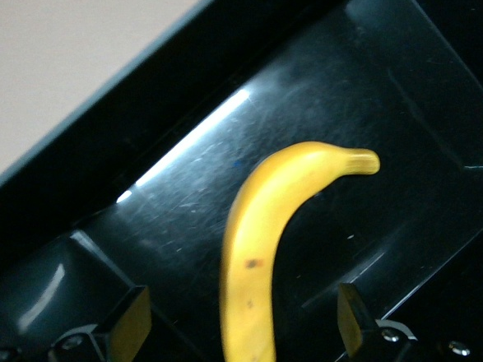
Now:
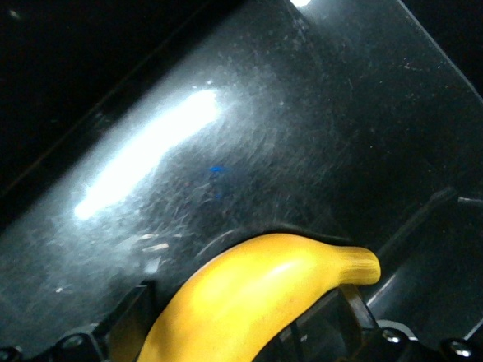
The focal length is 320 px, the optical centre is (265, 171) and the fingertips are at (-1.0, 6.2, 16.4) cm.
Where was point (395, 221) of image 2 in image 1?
[414, 163]
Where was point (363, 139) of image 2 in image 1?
[397, 107]
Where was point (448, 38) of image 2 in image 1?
[459, 42]
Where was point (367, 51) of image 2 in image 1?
[402, 49]
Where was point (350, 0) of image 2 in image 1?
[393, 15]
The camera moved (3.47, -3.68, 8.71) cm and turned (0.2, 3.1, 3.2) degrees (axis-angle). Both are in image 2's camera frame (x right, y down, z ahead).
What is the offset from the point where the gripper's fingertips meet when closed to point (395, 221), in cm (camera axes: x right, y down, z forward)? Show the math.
In image 1: (414, 163)
Lens distortion: small
Without the rotation = (414, 163) rotated by (-0.2, -3.1, -3.2) degrees = (393, 157)
Shift in y = 157 - 221 = -64 px
Pixels from centre = 157 - 171 = -14 px
Depth = (focal length · move down - pixels from centre · move ahead) / shift = (320 · (-3.68) - (-14) · 8.71) / (-64) = (-1177.6 - (-121.94)) / (-64) = -1055.66 / (-64) = 16.5 cm
Right of the camera = (x - centre x) · depth / focal length = (395 - 265) · 16.5 / 320 = 6.7 cm
Down from the camera = (y - centre y) · depth / focal length = (221 - 171) · 16.5 / 320 = 2.6 cm
From the fingertips = (right, down, depth) - fingertips = (6.7, 2.6, 16.5) - (-1.0, 6.2, 16.4) = (7.7, -3.6, 0.1) cm
Would the fingertips close on that exact spot? no
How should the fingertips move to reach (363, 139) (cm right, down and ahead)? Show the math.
In image 1: (397, 107)
Lens distortion: small
Without the rotation = (397, 107) rotated by (-0.2, -3.1, -3.2) degrees = (373, 103)
Shift in y = 103 - 139 = -36 px
Pixels from centre = 103 - 171 = -68 px
Depth = (focal length · move down - pixels from centre · move ahead) / shift = (320 · (-3.68) - (-68) · 8.71) / (-36) = (-1177.6 - (-592.28)) / (-36) = -585.32 / (-36) = 16.3 cm
Right of the camera = (x - centre x) · depth / focal length = (363 - 265) · 16.3 / 320 = 5.0 cm
Down from the camera = (y - centre y) · depth / focal length = (139 - 171) · 16.3 / 320 = -1.6 cm
From the fingertips = (right, down, depth) - fingertips = (5.0, -1.6, 16.3) - (-1.0, 6.2, 16.4) = (6.0, -7.8, -0.1) cm
Would the fingertips close on that exact spot? no
